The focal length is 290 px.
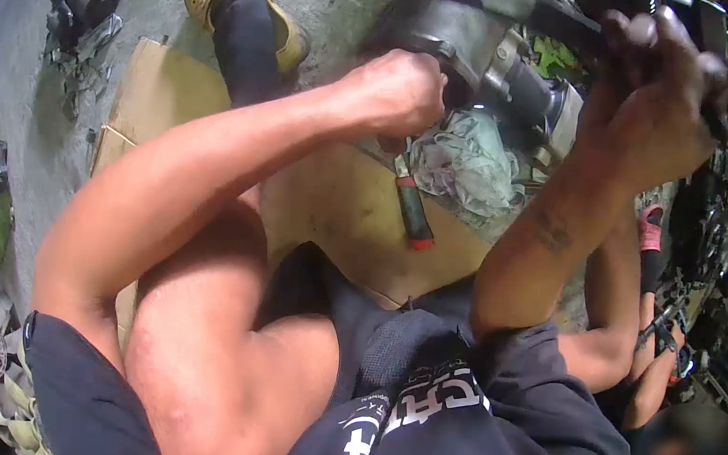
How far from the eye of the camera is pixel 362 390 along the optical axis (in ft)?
0.989

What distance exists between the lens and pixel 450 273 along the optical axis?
0.513m

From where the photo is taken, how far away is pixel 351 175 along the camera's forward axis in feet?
1.521

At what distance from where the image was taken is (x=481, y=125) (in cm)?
40.0

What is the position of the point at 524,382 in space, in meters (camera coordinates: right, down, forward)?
(0.143, 0.135, 0.201)

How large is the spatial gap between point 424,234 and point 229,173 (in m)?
0.383

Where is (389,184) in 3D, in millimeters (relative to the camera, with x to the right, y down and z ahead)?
(40, -70, 468)

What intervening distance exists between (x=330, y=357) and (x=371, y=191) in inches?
10.78

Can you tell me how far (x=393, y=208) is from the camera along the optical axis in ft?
1.568

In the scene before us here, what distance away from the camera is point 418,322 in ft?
1.322

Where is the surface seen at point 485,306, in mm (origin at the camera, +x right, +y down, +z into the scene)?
(121, 77, 263)

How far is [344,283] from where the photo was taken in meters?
0.445

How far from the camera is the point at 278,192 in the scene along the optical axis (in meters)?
0.458

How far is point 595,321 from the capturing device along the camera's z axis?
0.365 meters
